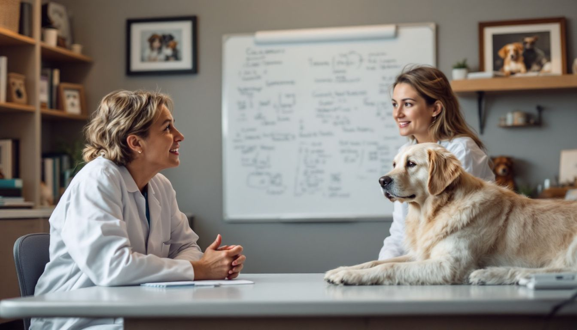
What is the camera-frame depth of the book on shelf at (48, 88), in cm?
402.7
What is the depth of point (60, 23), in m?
4.133
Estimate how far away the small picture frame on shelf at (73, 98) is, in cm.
420.3
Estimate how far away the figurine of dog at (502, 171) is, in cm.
376.2
